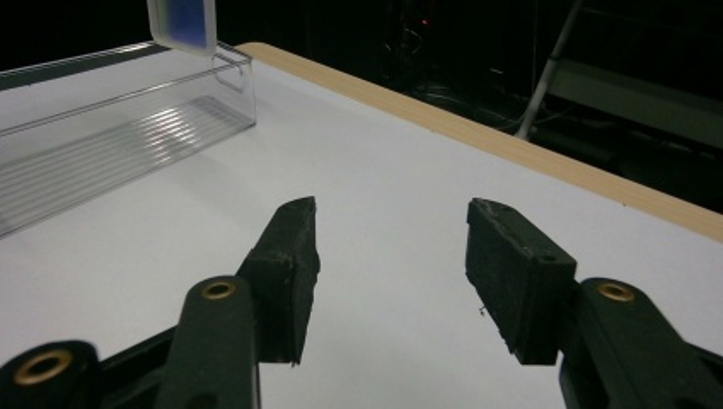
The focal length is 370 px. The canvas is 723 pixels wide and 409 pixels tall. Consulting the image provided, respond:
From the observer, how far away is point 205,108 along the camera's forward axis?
16.36 inches

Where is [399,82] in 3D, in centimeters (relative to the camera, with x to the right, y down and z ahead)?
(18.8, -58.8, 179.5)

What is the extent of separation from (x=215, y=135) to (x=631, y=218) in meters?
0.40

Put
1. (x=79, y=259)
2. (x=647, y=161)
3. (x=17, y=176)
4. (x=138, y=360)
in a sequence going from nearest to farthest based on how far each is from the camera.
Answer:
(x=138, y=360)
(x=79, y=259)
(x=17, y=176)
(x=647, y=161)

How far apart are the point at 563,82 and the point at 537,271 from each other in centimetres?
163.3

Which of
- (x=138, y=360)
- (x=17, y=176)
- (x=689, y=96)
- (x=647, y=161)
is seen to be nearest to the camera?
(x=138, y=360)

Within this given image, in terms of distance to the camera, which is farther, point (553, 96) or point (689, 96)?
point (553, 96)

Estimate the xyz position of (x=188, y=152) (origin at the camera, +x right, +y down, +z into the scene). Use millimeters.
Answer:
(-164, -49, 352)

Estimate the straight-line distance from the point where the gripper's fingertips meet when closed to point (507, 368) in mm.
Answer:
160

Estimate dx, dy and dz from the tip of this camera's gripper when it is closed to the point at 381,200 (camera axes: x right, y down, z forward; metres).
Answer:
(0.009, -0.010, 0.211)

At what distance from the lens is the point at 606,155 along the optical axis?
161.5 cm

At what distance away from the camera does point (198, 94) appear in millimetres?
436

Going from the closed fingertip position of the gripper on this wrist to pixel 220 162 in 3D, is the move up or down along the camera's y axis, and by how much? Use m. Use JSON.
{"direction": "up", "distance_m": 0.045}

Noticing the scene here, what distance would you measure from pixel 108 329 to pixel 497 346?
23.4cm

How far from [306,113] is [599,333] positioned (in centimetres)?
40.4

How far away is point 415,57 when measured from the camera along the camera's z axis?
190.1 centimetres

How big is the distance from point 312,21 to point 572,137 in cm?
126.7

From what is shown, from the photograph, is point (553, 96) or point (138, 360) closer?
point (138, 360)

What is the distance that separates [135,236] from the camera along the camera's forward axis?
27.2 cm

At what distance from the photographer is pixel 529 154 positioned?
44.0cm

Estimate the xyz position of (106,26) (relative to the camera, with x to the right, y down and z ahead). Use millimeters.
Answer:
(-569, -397, 822)

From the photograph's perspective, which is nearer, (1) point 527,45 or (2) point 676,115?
(2) point 676,115

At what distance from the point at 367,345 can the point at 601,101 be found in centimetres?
156.2

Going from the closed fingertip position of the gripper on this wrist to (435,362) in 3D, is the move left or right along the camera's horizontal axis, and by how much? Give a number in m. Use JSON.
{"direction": "right", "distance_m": 0.035}

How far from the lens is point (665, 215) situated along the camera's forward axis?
37.2cm

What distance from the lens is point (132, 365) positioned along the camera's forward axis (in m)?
0.06

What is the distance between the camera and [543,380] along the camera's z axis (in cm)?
21.5
